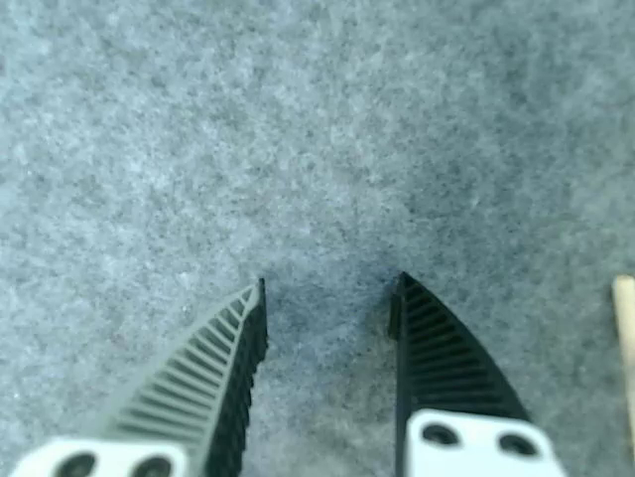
Give me the range from the camera to the spot at [432, 71]. Give it in cm. ~9.9 cm.
How much further from the camera does the spot at [574, 425] appear to be than the spot at [236, 236] (cm)? ~2.2 cm.
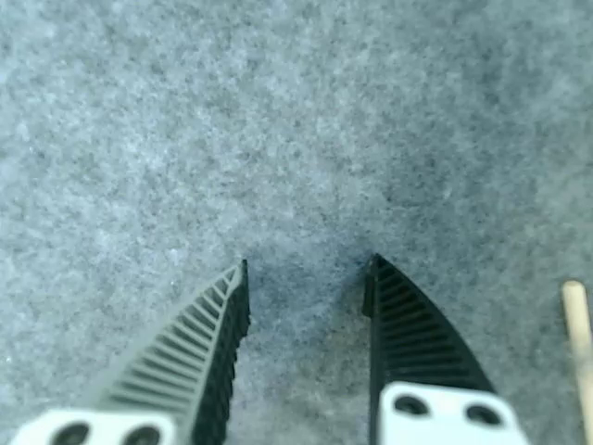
Give me the range from the camera to the spot at [504, 28]. Give it in cm. ~9.7 cm.
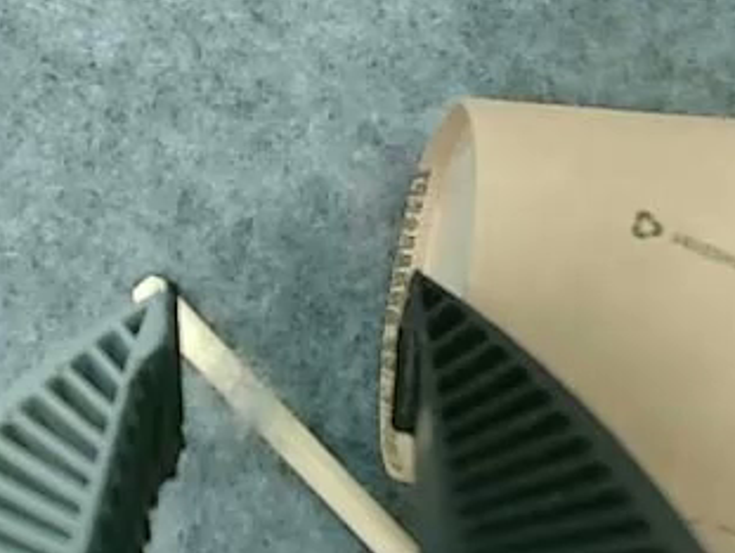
Give me the range from the camera to the spot at [57, 518]. Give it in cm. ~9.2 cm.
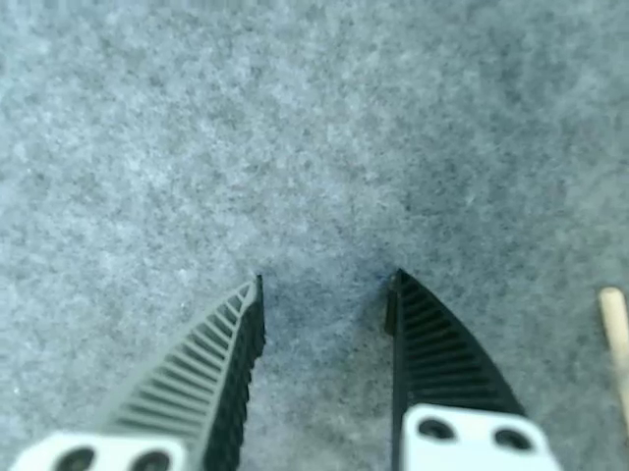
Give me the range from the camera to the spot at [372, 89]. Give it in cm. ~10.4 cm.
